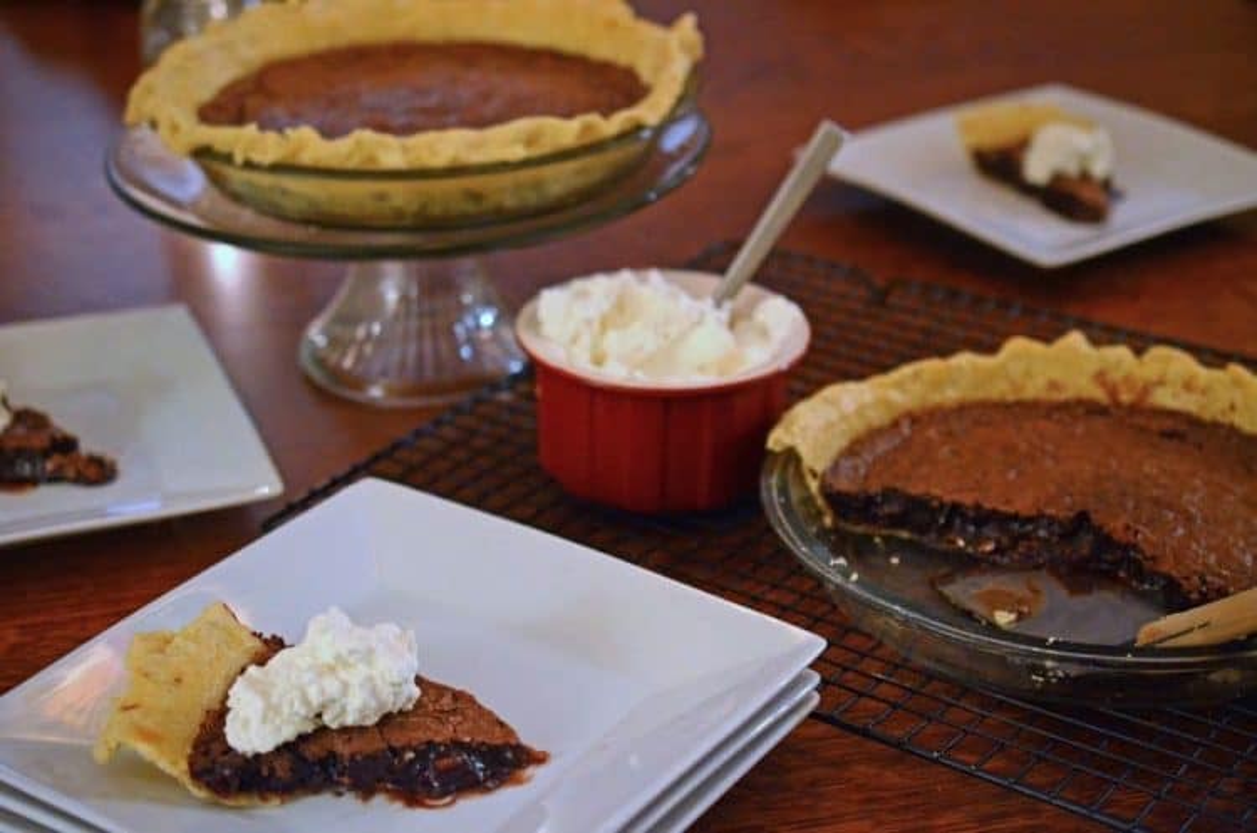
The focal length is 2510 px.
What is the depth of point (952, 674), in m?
0.851
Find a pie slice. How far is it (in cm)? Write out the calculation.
Pixel: (314, 758)
Edge pixels: (119, 698), (542, 761)
Size in the image = √((542 − 119)² + (761 − 698)²) = 428 px
Real size ≈ 13.4 cm
Distance = focal length × real size ÷ size in the image = 2510 × 13.4 ÷ 428 = 78.6 cm
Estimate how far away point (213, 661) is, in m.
0.803
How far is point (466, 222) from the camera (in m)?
1.017
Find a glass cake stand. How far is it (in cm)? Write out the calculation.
Pixel: (408, 243)
Edge pixels: (136, 208), (694, 168)
Size in the image = √((694 − 136)² + (208 − 168)²) = 559 px
Real size ≈ 23.4 cm
Distance = focal length × real size ÷ size in the image = 2510 × 23.4 ÷ 559 = 105.1 cm
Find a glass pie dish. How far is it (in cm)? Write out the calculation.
Pixel: (439, 183)
Edge pixels: (218, 188), (691, 108)
Size in the image = √((691 − 218)² + (188 − 108)²) = 480 px
Real size ≈ 19.5 cm
Distance = focal length × real size ÷ size in the image = 2510 × 19.5 ÷ 480 = 102.0 cm
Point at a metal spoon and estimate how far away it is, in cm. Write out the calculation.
Pixel: (781, 208)
Edge pixels: (718, 304), (837, 126)
Size in the image = √((837 − 718)² + (304 − 126)²) = 214 px
Real size ≈ 8.6 cm
Distance = focal length × real size ÷ size in the image = 2510 × 8.6 ÷ 214 = 100.9 cm
